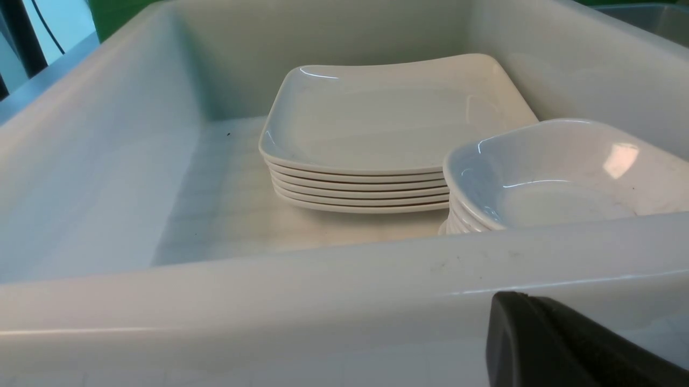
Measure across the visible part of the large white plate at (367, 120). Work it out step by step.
Real size ≈ 23.6 cm
Edges: (265, 126), (529, 107)
Apparent size = √((529 − 265)² + (126 − 107)²) = 265 px
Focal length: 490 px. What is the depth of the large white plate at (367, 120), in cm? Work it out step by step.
Depth = focal length × real size / apparent size = 490 × 23.6 / 265 = 43.6 cm
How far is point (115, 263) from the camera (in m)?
0.337
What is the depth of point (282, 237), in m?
0.389
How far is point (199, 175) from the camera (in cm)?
48.8
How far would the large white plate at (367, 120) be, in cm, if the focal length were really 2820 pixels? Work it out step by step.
Depth = focal length × real size / apparent size = 2820 × 23.6 / 265 = 251.1 cm
